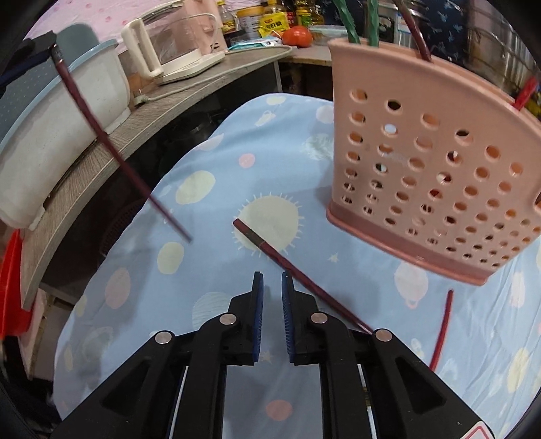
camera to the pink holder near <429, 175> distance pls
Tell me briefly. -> I'd say 3 inches.
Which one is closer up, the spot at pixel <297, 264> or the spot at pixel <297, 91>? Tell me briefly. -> Should be the spot at pixel <297, 264>.
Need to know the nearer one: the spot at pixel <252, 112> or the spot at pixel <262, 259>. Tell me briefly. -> Going with the spot at pixel <262, 259>.
